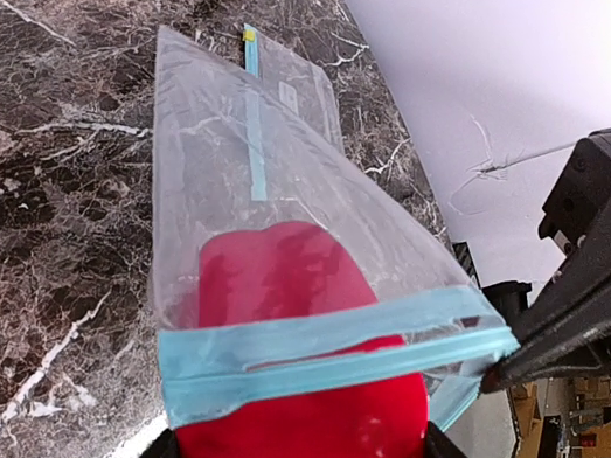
> At what distance from the camera does point [507, 247] appear? No need to be exact.
The depth is 28 in.
> please estimate depth for point [108, 326]
No need to be exact.
Roughly 9 in.
> Give me the depth of point [487, 203]. No need to be exact.
That's 28 in.
> How far would I have to move to get from point [108, 326] to point [400, 74] in a straight line? No need to be exact.
It's about 26 in.
> Find the distance between point [487, 203] and point [429, 29]. No need to be exact.
Best guess: 13 in.
> How far is point [268, 314] from me, looking through this camera? No need to be exact.
4 in, roughly.
